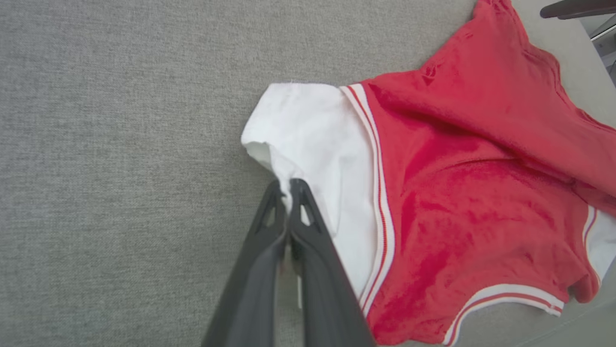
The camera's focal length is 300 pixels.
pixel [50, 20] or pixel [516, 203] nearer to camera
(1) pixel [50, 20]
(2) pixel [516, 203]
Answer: 1
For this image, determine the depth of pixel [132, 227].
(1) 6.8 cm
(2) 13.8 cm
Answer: 2
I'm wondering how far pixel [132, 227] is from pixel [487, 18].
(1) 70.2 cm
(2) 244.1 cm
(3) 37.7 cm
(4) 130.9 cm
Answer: 3
